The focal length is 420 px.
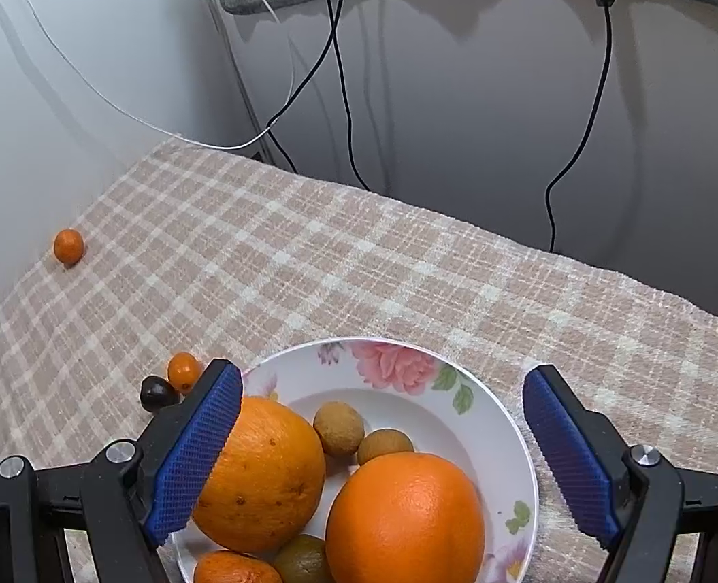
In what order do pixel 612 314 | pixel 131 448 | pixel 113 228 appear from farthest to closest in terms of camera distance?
pixel 113 228 → pixel 612 314 → pixel 131 448

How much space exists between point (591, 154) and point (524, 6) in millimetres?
152

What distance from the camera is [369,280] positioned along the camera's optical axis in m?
0.29

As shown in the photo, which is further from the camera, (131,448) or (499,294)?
(499,294)

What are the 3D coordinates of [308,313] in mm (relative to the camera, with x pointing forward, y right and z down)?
(283, -34, 15)

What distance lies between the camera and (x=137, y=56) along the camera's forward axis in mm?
418

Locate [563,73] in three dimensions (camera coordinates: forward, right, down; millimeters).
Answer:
(290, 174, -183)

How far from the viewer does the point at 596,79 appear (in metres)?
0.27

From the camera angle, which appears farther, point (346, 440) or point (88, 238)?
point (88, 238)

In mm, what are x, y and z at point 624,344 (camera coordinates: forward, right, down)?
(220, 162, 36)

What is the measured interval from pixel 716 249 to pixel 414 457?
14.75 inches

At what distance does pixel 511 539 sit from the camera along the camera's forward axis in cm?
15.2

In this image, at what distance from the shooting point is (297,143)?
1.967ft

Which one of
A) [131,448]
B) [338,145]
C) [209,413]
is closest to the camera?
[131,448]

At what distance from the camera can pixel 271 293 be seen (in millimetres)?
302

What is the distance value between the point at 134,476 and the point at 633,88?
385 millimetres

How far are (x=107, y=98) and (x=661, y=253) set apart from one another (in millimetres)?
666

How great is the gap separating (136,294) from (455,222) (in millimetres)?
276

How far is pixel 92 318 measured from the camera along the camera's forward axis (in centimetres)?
32.5

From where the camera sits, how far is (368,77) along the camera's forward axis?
0.43 metres

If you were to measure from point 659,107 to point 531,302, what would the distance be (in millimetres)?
207

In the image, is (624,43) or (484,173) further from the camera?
(484,173)

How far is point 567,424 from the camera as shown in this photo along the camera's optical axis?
0.276 feet
